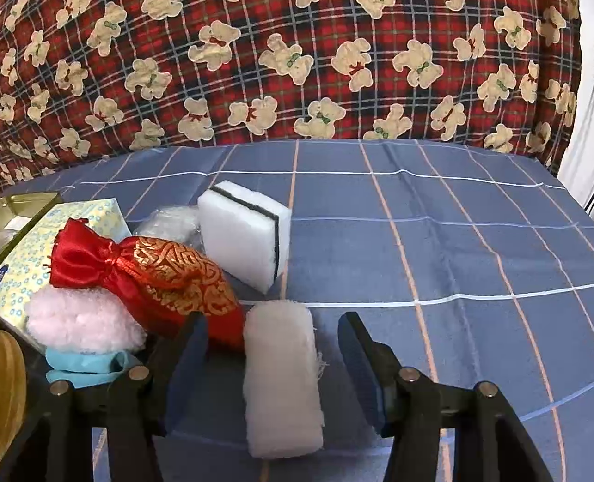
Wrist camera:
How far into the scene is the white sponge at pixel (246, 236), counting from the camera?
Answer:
around 15.9 cm
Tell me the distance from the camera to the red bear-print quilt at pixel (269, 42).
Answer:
around 30.5 cm
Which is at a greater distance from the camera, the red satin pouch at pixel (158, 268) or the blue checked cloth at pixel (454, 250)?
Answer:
the blue checked cloth
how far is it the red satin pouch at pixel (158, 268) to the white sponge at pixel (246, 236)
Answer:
around 5.3 cm
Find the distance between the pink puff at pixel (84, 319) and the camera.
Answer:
around 10.0 cm
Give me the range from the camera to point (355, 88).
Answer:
around 35.2 cm
